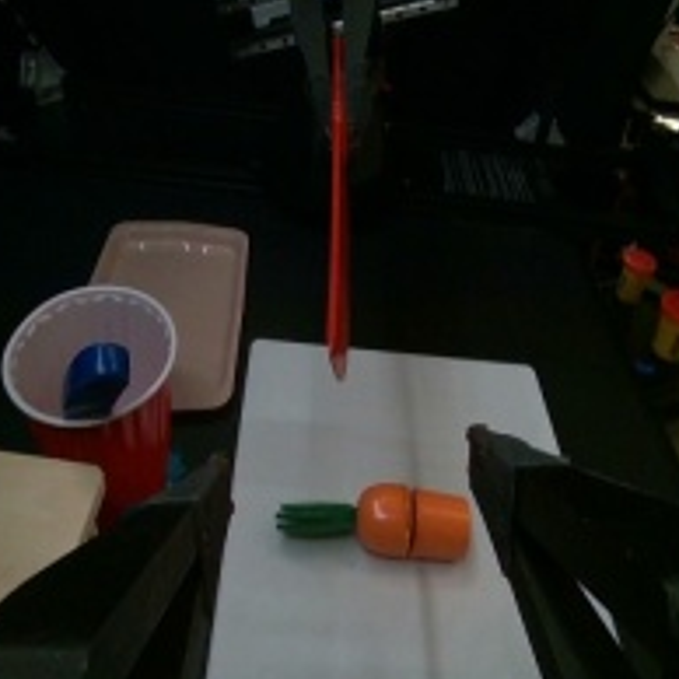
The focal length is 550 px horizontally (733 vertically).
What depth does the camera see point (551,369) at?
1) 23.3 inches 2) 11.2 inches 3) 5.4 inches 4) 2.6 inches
1
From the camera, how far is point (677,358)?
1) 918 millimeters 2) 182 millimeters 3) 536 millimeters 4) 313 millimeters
1
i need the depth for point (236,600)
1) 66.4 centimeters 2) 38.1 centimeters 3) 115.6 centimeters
2
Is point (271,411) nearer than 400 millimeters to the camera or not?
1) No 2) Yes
1
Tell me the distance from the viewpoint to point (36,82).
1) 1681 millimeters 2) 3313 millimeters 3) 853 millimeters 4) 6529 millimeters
3
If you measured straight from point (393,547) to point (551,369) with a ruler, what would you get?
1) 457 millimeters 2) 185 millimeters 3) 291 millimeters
3
